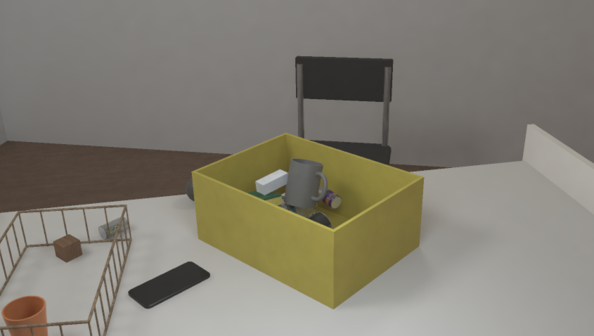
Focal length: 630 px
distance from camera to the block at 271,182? The block at 271,182 sits 1.41 metres from the camera.
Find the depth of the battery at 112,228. By my estimate, the battery at 112,228 is 1.45 metres from the camera.
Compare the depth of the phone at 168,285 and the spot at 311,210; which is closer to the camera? Weighing the phone at 168,285 against the spot at 311,210 for camera distance, the nearer is the phone at 168,285.
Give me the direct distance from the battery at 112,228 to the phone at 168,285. Measured point to point, the battery at 112,228 and the phone at 168,285 are 0.26 metres apart.
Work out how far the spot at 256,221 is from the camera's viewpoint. In this image, the depth of the spot at 256,221 is roughly 1.28 metres.
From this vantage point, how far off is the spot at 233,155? The spot at 233,155 has a depth from the camera of 1.46 metres.
